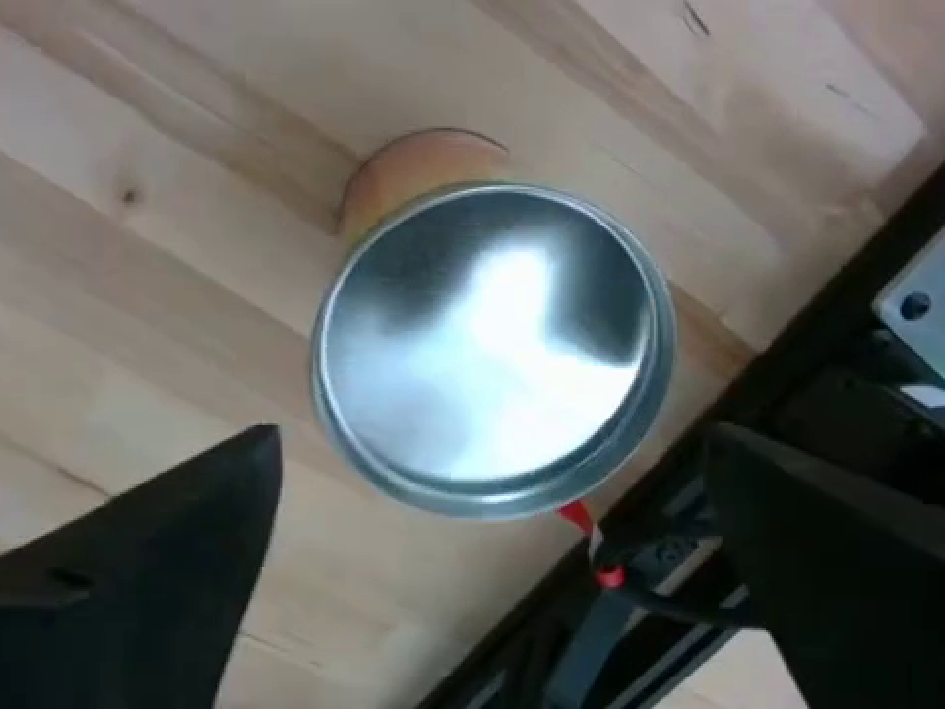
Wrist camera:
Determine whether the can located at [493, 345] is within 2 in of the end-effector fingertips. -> yes
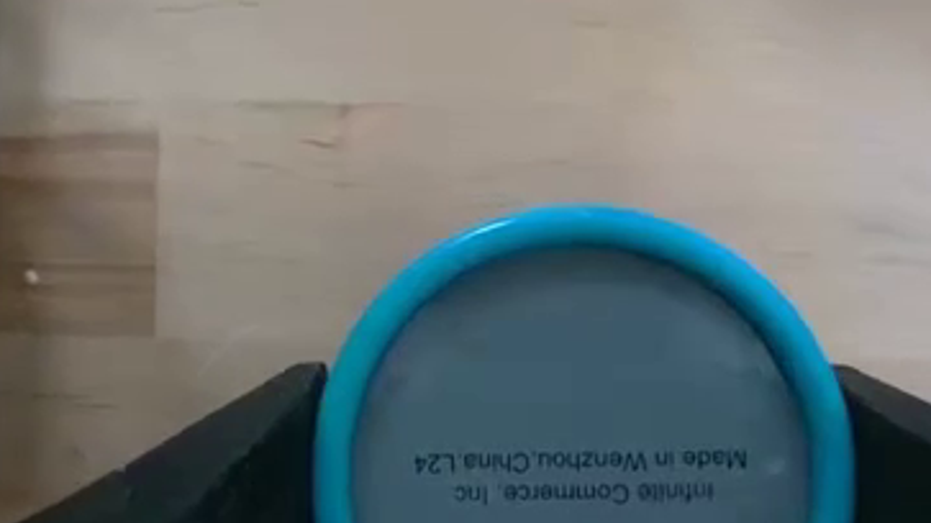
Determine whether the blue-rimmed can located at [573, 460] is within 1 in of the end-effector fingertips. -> yes
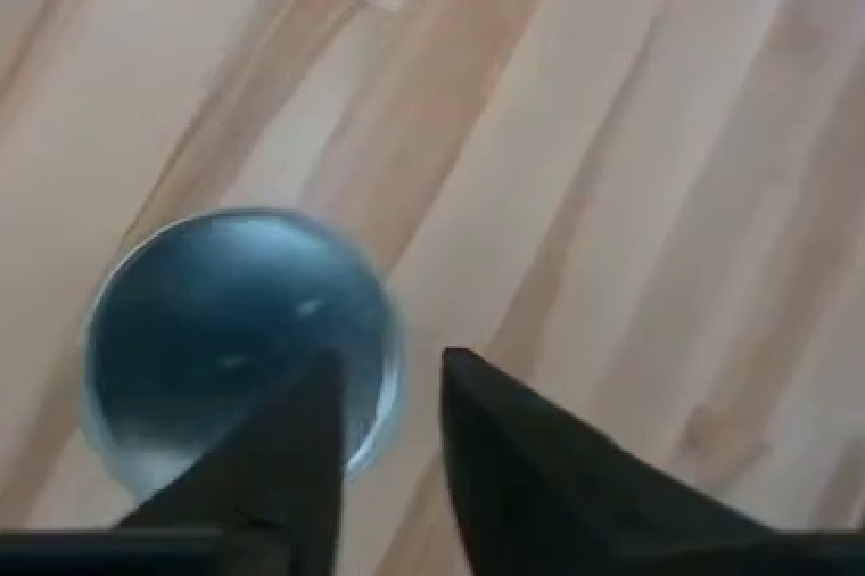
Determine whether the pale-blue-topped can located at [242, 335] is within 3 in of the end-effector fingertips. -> yes
